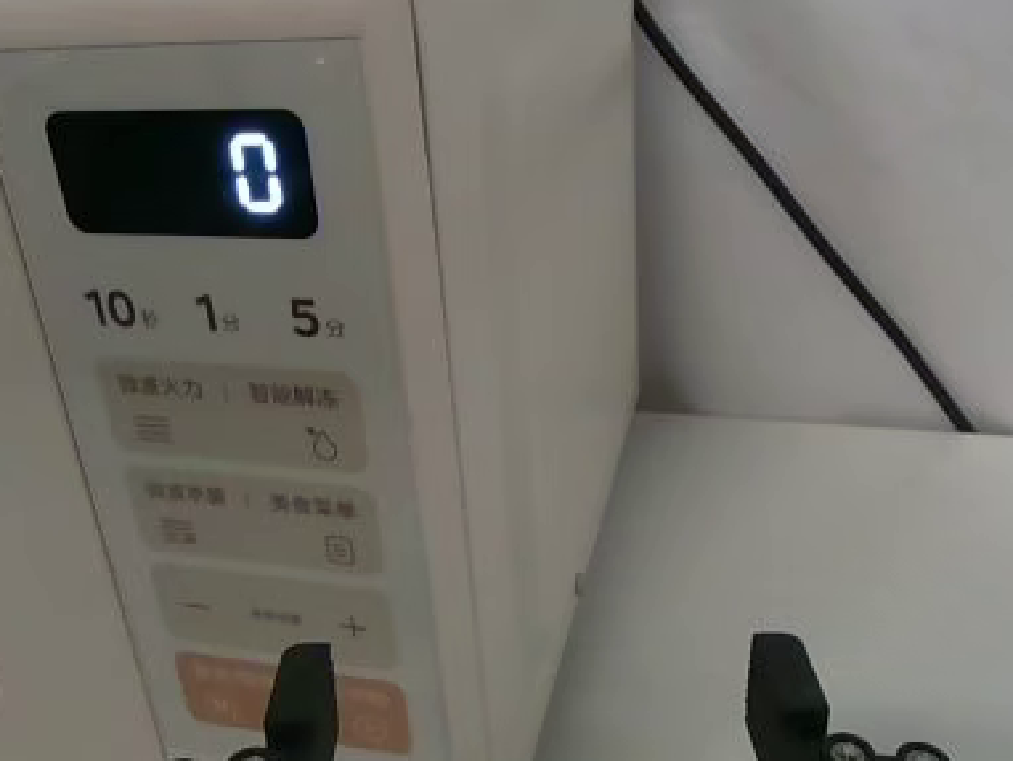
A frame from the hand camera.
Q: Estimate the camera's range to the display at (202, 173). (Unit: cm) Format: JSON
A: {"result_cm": 18.7}
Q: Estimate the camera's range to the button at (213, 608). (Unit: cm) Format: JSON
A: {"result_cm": 23.6}
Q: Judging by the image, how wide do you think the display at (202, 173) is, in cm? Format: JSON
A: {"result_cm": 2.3}
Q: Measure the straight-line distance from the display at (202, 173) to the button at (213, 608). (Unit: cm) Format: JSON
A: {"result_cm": 10.4}
